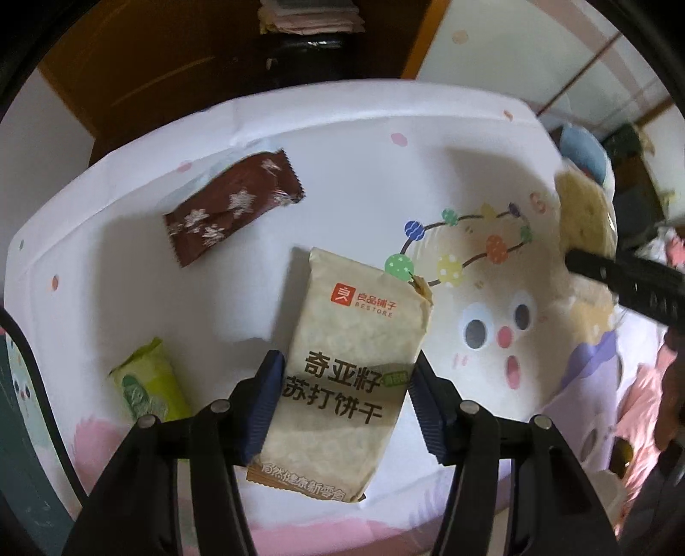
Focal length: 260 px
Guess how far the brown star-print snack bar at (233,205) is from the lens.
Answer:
Approx. 14.4 centimeters.
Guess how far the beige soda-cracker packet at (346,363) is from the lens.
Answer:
Approx. 11.0 centimeters.
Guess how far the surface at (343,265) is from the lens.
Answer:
Approx. 11.8 centimeters.
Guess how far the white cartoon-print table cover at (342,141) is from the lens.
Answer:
Approx. 17.3 centimeters.
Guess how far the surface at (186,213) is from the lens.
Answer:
Approx. 14.3 centimeters.
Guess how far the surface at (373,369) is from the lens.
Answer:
Approx. 10.9 centimeters.
